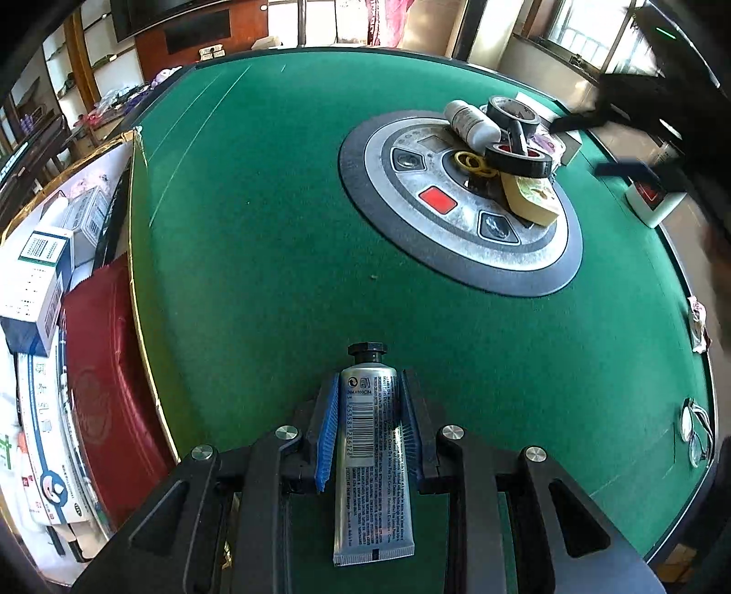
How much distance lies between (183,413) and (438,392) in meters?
0.134

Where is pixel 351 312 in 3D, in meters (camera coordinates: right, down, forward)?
(-0.007, 0.001, 0.150)

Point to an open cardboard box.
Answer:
(140, 293)

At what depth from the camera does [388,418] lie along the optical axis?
107 mm

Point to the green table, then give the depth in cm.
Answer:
(256, 238), 16.3 cm

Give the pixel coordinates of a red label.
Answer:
(651, 199)

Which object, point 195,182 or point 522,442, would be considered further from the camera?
point 195,182

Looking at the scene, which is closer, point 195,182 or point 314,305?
point 314,305

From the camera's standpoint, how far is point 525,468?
0.199 feet

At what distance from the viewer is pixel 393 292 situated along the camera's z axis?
0.157 metres

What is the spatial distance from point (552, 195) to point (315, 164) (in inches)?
7.86

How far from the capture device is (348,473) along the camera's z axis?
9.4 centimetres

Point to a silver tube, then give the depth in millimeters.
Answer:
[371, 462], 97 millimeters

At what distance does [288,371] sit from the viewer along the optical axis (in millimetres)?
134

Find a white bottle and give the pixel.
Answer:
(471, 121)

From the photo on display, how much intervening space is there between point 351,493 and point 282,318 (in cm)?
9.3

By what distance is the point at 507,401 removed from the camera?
5.40 inches

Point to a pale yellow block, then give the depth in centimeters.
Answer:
(532, 199), 18.5 centimeters

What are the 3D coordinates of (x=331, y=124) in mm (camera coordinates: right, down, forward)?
(-33, -177, 224)

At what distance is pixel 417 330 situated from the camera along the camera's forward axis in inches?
5.89

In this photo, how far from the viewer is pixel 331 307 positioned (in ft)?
0.491

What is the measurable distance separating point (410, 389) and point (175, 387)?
0.393 ft

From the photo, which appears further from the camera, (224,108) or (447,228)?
(224,108)
